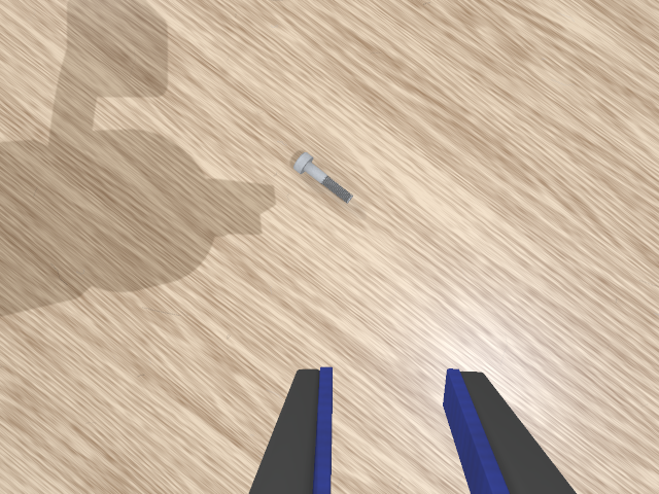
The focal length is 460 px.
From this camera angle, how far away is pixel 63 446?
10.10 inches

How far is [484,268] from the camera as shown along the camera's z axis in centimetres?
24.7

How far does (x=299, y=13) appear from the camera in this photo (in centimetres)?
25.5

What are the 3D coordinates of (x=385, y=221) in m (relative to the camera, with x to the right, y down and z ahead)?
(0.031, -0.014, 0.250)

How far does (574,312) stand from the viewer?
9.63 inches

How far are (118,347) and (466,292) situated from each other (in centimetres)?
19.4

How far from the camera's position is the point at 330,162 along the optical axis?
0.252 meters

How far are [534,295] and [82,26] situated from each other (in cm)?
29.3

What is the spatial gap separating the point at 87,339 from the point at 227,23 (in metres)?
0.193

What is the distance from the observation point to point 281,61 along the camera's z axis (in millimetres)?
255

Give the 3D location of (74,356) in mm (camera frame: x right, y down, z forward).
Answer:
(-143, 61, 257)

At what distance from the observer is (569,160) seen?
0.808 feet

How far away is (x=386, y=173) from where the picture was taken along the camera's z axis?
9.87 inches

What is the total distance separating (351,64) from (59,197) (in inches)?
7.09
